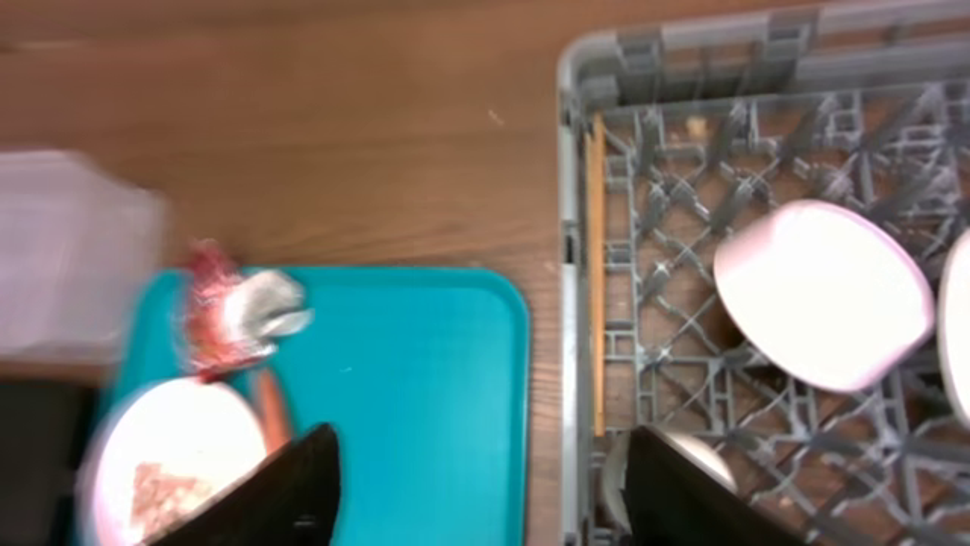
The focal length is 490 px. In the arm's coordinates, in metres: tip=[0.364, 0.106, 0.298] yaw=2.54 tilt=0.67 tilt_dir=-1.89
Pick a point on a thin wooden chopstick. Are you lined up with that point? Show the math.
Thin wooden chopstick: at (594, 141)
Where the gripper would land if it went straight down: (566, 395)
Error right in the image ≈ 0.031 m
Error up in the image ≈ 0.206 m
Image right, in the arm's axes = (cos(yaw), sin(yaw)) = (cos(2.54), sin(2.54)) = (-0.824, 0.566)
Image up, in the arm's axes = (-sin(yaw), cos(yaw)) = (-0.566, -0.824)
Move = error right * image right + error up * image up = 0.031 * (-0.824, 0.566) + 0.206 * (-0.566, -0.824) = (-0.142, -0.152) m
Target = tip + move = (0.364, 0.106) + (-0.142, -0.152) = (0.222, -0.046) m
Length of the move = sqrt((-0.142)^2 + (-0.152)^2) = 0.208 m
Lined up (within 0.02 m)? 0.208 >= 0.02, so no
